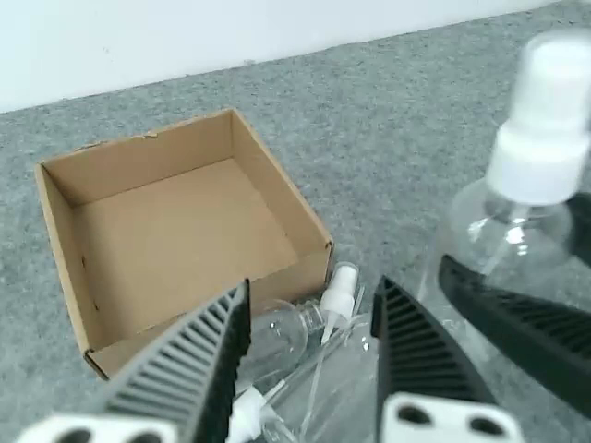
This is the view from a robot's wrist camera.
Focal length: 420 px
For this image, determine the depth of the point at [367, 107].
44 centimetres

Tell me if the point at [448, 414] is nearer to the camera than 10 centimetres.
Yes

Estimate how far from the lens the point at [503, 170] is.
13 centimetres

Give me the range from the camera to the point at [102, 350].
22 centimetres

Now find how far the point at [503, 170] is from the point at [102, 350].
20 centimetres

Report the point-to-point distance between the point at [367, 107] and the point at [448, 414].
40 centimetres

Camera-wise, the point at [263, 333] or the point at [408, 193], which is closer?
The point at [263, 333]

